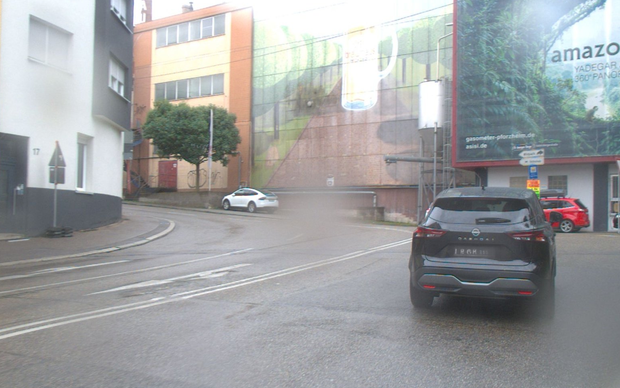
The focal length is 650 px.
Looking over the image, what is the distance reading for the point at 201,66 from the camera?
2346 inches

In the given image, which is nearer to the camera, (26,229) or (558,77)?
(26,229)

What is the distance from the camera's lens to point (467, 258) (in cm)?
782

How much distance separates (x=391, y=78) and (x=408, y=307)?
42.0m

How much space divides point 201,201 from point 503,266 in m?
43.8

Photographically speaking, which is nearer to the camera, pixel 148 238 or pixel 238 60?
pixel 148 238

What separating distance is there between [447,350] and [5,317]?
5539 millimetres

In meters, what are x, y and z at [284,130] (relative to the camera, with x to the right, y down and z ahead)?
(-2.12, -5.01, 54.18)

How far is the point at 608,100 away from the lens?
107 feet

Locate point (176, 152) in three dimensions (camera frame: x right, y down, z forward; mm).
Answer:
(-10440, -3127, 50518)

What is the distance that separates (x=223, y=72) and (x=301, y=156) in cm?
1131

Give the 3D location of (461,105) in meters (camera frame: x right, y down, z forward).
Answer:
(8.45, -4.74, 36.64)

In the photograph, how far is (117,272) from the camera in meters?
13.2

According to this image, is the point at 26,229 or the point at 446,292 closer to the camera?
the point at 446,292

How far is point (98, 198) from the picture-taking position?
2421 centimetres

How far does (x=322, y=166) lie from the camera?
52072mm

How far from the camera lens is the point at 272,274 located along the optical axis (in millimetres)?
12446

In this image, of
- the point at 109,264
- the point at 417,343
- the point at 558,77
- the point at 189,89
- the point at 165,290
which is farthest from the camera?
the point at 189,89

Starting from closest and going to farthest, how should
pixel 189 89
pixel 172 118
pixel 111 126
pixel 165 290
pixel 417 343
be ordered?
pixel 417 343, pixel 165 290, pixel 111 126, pixel 172 118, pixel 189 89

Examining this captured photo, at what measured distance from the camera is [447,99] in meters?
43.1

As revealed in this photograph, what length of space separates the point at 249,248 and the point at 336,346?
11318 millimetres

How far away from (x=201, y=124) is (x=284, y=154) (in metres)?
8.14

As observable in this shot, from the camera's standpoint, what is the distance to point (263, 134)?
182 feet
